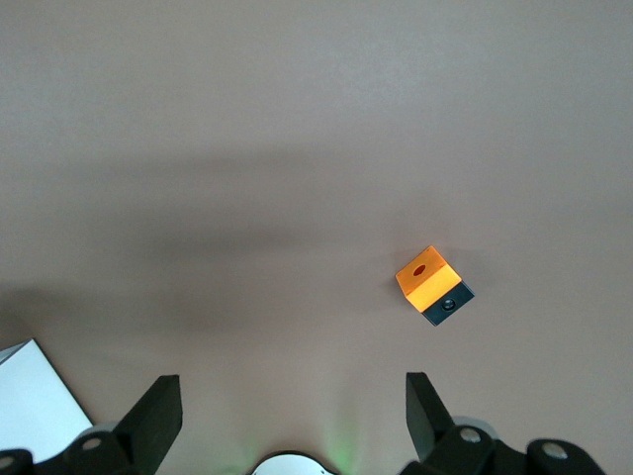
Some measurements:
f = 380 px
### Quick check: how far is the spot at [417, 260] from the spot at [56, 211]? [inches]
Best guess: 20.9 inches.

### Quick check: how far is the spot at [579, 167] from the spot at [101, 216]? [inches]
Best guess: 27.0 inches.

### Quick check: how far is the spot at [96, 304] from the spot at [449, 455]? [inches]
Best guess: 25.0 inches.

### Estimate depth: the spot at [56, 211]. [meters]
Approximately 0.549 meters.

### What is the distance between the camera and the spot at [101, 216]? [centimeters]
Roughly 55.2 centimeters from the viewpoint.

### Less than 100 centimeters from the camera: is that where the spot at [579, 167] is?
yes

